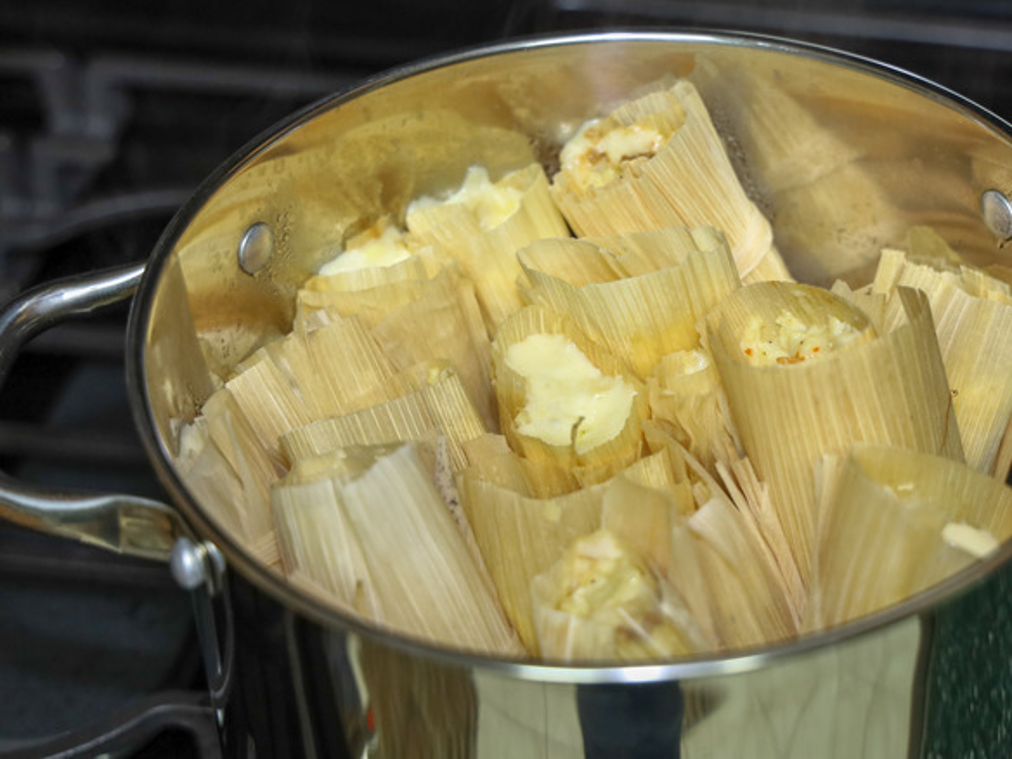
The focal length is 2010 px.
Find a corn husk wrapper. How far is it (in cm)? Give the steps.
Location: (827, 397)
Opposite edges: (723, 383), (952, 415)
Size in the image = sqrt((952 - 723)**2 + (415 - 383)**2) = 231 px
Real size ~ 6.4 cm
Depth = focal length * real size / size in the image = 2010 * 6.4 / 231 = 55.7 cm
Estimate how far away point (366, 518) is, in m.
0.531
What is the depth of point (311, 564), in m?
0.535
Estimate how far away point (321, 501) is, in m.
0.529
